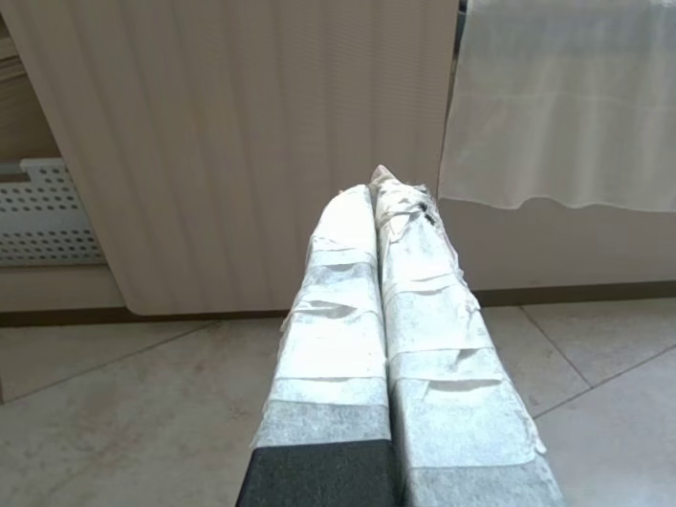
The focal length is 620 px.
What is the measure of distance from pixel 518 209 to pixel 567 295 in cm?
21.3

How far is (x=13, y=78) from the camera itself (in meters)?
0.70

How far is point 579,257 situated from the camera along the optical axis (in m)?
0.83

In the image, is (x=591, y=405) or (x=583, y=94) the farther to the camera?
(x=591, y=405)

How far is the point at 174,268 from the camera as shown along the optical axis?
2.584 ft

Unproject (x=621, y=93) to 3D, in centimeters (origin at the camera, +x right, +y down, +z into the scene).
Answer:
(29.0, -16.4, 63.0)

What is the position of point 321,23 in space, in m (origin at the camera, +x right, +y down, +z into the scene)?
(-0.015, -0.209, 0.553)

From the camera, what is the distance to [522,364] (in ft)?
2.74

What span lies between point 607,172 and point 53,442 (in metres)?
0.75

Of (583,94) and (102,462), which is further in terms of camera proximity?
(102,462)

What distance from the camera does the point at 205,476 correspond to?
2.453 ft

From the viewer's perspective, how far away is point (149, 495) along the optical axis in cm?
73.5

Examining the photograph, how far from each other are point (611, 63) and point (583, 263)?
1.019 ft

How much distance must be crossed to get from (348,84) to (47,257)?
21.07 inches

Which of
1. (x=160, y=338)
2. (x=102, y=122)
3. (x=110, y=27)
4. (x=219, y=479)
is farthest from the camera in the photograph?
(x=160, y=338)

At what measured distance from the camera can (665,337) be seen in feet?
2.83

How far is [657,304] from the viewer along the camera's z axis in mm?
901

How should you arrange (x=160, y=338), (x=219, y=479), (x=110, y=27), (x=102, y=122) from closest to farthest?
(x=110, y=27), (x=102, y=122), (x=219, y=479), (x=160, y=338)

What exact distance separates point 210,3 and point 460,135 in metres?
0.29

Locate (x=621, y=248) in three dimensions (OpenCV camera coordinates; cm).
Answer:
(37.5, -0.7, 82.1)

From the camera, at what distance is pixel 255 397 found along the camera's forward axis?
81.9 cm

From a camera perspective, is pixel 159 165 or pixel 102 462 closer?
pixel 159 165

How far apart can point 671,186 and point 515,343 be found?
0.924ft
